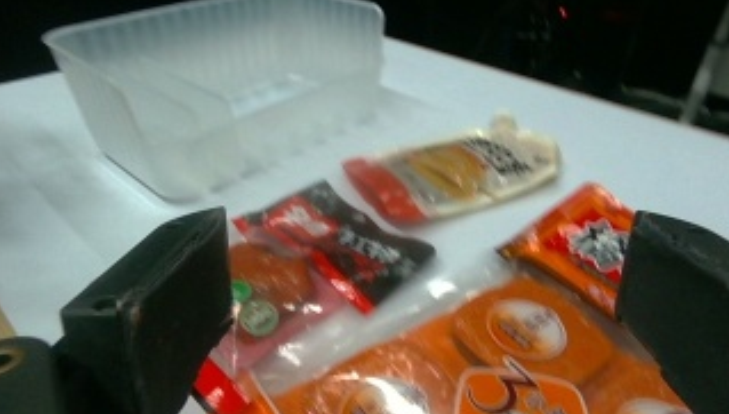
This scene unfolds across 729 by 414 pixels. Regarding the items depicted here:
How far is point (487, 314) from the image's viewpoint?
23.4 cm

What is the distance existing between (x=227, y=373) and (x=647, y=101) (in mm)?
2155

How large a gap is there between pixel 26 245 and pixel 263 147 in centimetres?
16.3

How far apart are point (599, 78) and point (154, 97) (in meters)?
1.841

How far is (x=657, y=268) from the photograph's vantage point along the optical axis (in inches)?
3.23

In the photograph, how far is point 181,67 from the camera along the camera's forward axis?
439 millimetres

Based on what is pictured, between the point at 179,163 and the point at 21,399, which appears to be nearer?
the point at 21,399

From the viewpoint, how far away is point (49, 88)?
0.514 meters

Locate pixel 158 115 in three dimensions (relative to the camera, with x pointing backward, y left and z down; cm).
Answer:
(-35.3, 14.5, -6.4)

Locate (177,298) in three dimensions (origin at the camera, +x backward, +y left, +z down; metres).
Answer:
(-0.073, 0.028, 0.013)

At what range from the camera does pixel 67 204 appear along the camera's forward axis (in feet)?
1.127

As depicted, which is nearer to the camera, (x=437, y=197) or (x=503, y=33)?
(x=437, y=197)

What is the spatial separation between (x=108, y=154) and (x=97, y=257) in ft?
0.371

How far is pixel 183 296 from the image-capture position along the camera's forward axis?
0.075 metres

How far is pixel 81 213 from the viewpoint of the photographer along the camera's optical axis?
0.335 meters

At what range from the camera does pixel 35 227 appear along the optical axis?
32.3cm
